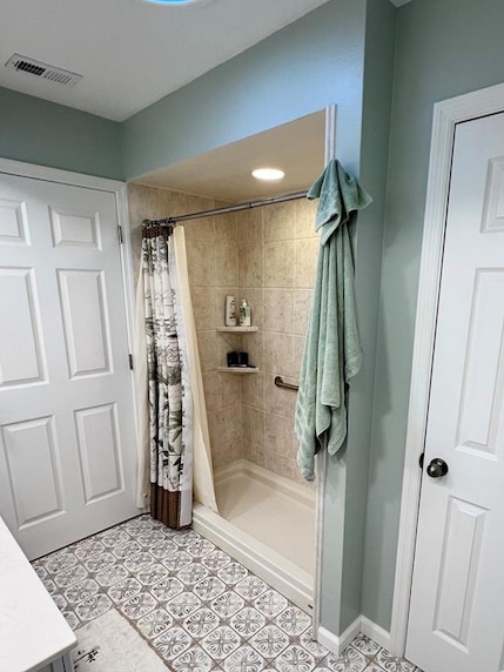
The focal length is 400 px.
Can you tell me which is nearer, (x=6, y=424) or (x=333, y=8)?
(x=333, y=8)

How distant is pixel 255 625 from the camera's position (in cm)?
172

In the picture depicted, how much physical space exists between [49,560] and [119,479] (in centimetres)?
56

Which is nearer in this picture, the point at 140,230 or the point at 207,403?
the point at 140,230

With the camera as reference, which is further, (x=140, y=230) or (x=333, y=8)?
(x=140, y=230)

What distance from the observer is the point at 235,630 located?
1.70m

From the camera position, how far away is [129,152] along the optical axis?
2457 millimetres

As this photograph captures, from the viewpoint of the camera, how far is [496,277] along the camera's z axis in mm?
1189

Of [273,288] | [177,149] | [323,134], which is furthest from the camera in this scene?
[273,288]

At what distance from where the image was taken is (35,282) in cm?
229

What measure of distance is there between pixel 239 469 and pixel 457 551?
7.05 ft

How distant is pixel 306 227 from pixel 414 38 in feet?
4.45

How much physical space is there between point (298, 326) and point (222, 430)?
3.58 feet

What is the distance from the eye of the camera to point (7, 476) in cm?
223

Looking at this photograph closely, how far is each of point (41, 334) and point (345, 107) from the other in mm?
1869

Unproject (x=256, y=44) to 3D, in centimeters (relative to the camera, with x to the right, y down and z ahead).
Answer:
(3, -108, 166)

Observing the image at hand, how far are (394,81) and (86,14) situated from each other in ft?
3.47

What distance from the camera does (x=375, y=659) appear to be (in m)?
1.50

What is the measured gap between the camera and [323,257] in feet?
4.52

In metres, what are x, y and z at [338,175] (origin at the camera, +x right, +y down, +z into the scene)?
(0.28, -0.50, 1.31)

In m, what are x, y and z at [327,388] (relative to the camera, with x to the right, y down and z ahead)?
(0.27, 0.19, 1.36)

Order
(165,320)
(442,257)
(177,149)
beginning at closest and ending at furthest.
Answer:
(442,257)
(177,149)
(165,320)

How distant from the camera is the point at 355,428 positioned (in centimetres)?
145
